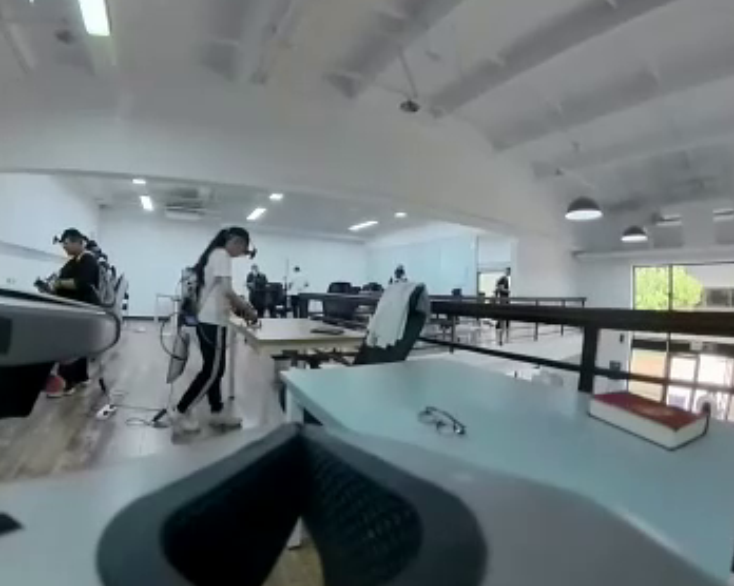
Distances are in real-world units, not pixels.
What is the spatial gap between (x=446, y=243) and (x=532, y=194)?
2.073 metres

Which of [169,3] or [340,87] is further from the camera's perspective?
[340,87]

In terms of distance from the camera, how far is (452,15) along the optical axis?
258.2 centimetres

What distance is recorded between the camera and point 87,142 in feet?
7.481

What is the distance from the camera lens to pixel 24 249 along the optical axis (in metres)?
2.788

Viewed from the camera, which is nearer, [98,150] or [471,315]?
[471,315]

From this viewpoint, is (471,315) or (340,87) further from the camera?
(340,87)

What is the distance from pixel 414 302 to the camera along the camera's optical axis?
1886 millimetres

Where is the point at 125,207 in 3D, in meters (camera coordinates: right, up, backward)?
(-4.469, 1.588, -4.769)

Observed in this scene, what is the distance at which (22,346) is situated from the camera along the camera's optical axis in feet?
0.328

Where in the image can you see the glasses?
(441, 420)

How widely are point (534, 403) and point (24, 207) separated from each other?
5.709 m

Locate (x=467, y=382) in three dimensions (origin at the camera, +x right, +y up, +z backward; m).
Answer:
(0.366, -0.323, -1.138)

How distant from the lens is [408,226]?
5.932 metres

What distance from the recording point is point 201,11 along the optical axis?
208.8 cm

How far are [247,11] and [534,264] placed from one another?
231.23 inches

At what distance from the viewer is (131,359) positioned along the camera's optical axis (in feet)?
11.694

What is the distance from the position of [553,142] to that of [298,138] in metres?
4.366
